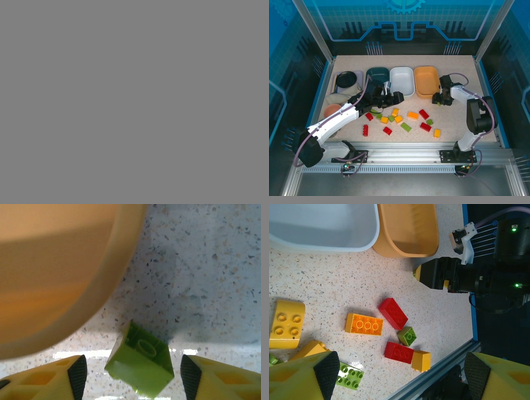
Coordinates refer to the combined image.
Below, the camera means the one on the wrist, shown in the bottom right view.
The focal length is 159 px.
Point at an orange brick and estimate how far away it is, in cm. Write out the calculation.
Location: (364, 324)
Edge pixels: (346, 322), (382, 327)
Apparent span = sqrt((382 - 346)^2 + (327 - 322)^2) = 36 px
Actual span: about 6.6 cm
Distance = focal length * actual span / apparent span = 159 * 6.6 / 36 = 29.1 cm
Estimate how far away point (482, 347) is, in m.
0.684
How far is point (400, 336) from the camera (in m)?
0.339
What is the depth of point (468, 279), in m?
0.294
